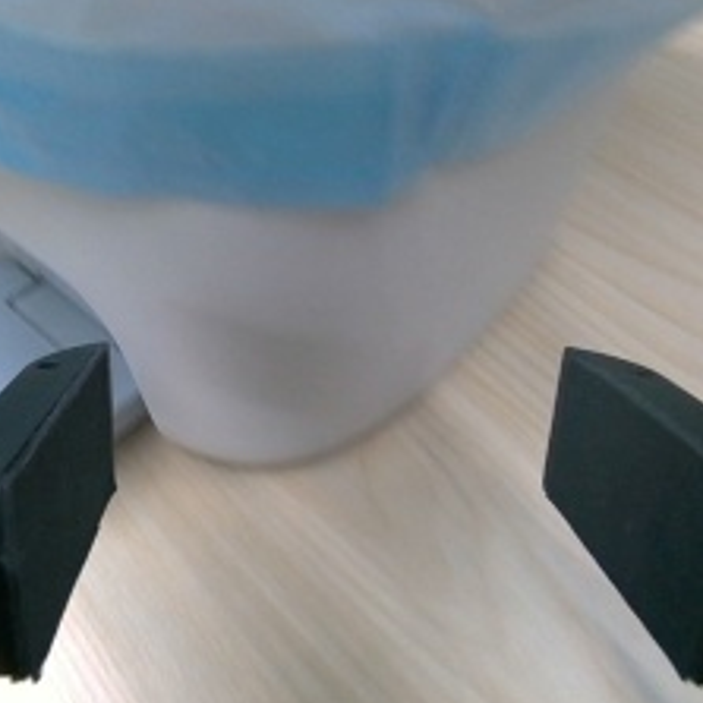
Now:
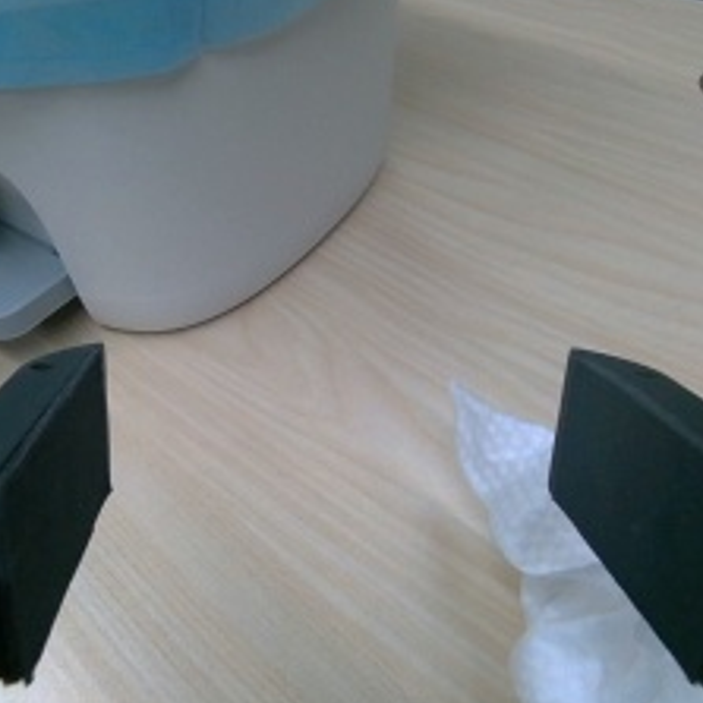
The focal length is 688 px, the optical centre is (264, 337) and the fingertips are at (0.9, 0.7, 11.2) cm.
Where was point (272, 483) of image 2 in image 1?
out of view
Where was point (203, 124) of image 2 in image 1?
[381, 253]
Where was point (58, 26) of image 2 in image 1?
[207, 131]
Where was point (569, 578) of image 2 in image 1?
out of view
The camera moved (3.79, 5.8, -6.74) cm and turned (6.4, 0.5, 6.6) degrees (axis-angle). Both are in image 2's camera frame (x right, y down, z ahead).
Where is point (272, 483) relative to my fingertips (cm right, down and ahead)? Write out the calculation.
In image 1: out of view, so can't triangulate
Depth ≈ 21.0 cm
Right of the camera = (x - centre x) × depth / focal length = (272 - 264) × 21.0 / 688 = 0.2 cm
Down from the camera = (y - centre y) × depth / focal length = (483 - 337) × 21.0 / 688 = 4.5 cm
From the fingertips = (right, down, depth) - fingertips = (0.2, 4.5, 21.0) - (0.9, 0.7, 11.2) = (-0.7, 3.8, 9.8) cm
If I closed now, would that point be between the fingertips? no
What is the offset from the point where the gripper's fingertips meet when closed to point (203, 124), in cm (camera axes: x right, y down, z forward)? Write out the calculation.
In image 1: (381, 253)
Lens distortion: small
Without the rotation = (381, 253) rotated by (-6.4, -0.5, -6.6) degrees = (368, 318)
Shift in y = 318 - 124 = 194 px
Pixels from centre = 318 - 337 = -19 px
Depth = (focal length × move down - pixels from centre × move ahead) / shift = (688 × 5.8 - (-19) × (-6.74)) / 194 = (3990.4 - 128.06) / 194 = 3862.34 / 194 = 19.9 cm
Right of the camera = (x - centre x) × depth / focal length = (203 - 264) × 19.9 / 688 = -1.8 cm
Down from the camera = (y - centre y) × depth / focal length = (124 - 337) × 19.9 / 688 = -6.2 cm
From the fingertips = (right, down, depth) - fingertips = (-1.8, -6.2, 19.9) - (0.9, 0.7, 11.2) = (-2.7, -6.9, 8.7) cm
If I closed now, would that point be between the fingertips? no
